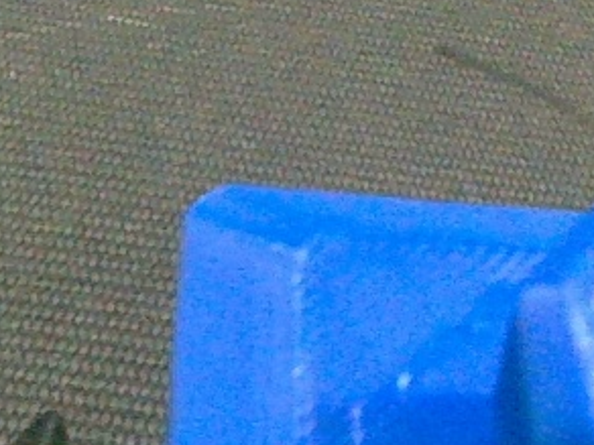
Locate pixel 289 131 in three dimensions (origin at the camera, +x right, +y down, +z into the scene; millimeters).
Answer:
(-1, -16, 143)

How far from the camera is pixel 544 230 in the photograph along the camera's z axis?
0.07m

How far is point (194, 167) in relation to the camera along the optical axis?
136mm

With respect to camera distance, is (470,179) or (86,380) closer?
(86,380)

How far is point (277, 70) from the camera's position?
5.92 inches

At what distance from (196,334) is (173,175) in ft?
0.24

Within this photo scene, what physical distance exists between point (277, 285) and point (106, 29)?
9.7 cm

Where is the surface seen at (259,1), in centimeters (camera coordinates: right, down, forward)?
(-0.7, -4.2, 16.0)

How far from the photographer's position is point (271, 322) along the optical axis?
6.7cm

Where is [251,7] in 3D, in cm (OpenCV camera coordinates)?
(-0.9, -4.1, 15.9)

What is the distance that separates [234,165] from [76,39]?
39 millimetres

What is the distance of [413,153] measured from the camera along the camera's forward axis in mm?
144

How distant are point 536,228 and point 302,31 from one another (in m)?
0.09

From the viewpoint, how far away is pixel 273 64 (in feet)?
0.50

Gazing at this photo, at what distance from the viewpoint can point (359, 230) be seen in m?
0.07

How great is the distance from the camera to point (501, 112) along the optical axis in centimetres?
15.2

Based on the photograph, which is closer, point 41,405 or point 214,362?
point 214,362

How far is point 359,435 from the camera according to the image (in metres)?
0.07

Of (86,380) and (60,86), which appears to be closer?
(86,380)

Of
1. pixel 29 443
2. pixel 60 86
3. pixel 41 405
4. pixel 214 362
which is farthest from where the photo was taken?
pixel 60 86

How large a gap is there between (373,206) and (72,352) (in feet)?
0.20

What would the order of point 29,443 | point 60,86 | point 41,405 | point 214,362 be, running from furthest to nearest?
point 60,86
point 41,405
point 29,443
point 214,362
